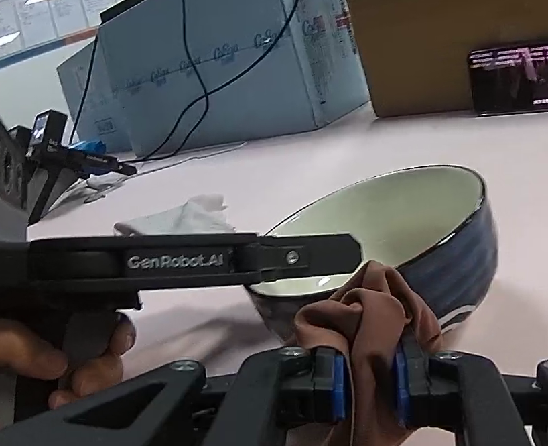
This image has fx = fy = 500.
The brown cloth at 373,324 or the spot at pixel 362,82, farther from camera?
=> spot at pixel 362,82
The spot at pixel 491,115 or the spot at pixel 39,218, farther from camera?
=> spot at pixel 39,218
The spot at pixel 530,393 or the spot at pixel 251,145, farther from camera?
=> spot at pixel 251,145
